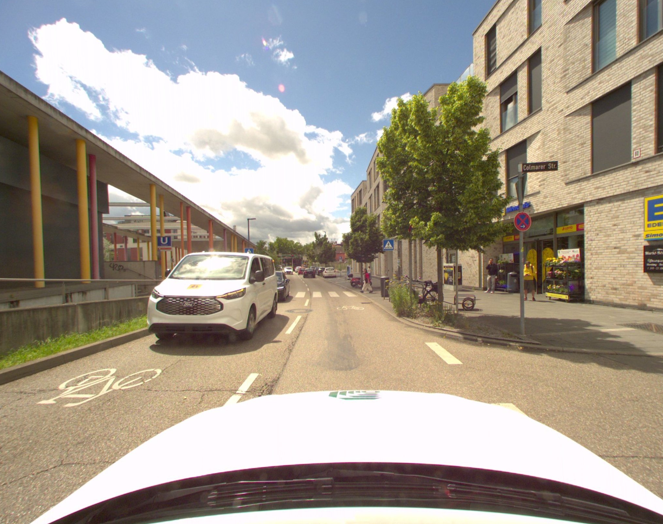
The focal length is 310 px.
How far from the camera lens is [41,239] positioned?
10.8m

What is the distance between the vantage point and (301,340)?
6981mm

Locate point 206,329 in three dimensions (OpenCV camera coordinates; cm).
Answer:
(-244, 132, 632)

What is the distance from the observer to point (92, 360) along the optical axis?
5326 mm

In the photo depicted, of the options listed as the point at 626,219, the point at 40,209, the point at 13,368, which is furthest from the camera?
the point at 40,209

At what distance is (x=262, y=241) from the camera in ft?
103

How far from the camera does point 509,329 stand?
23.2 feet

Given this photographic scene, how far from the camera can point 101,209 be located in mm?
15287

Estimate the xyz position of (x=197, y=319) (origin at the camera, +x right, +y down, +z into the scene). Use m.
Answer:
(-2.55, 1.11, 6.20)

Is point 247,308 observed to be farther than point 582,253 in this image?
No

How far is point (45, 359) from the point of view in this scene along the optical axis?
487cm

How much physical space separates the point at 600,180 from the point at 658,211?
2.19m

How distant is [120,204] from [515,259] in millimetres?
25916

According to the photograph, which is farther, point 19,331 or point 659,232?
point 659,232

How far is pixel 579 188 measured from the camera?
10975 millimetres

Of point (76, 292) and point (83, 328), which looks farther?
point (76, 292)

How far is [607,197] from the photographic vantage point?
999 centimetres

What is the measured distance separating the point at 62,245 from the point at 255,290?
403 inches

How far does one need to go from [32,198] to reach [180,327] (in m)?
8.62

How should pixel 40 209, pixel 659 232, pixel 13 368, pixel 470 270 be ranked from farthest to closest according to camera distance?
1. pixel 470 270
2. pixel 40 209
3. pixel 659 232
4. pixel 13 368

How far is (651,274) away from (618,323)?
3.23 m

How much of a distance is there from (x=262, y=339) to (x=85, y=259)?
379 inches

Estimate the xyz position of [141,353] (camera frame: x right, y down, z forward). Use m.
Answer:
(-3.39, 1.64, 5.84)
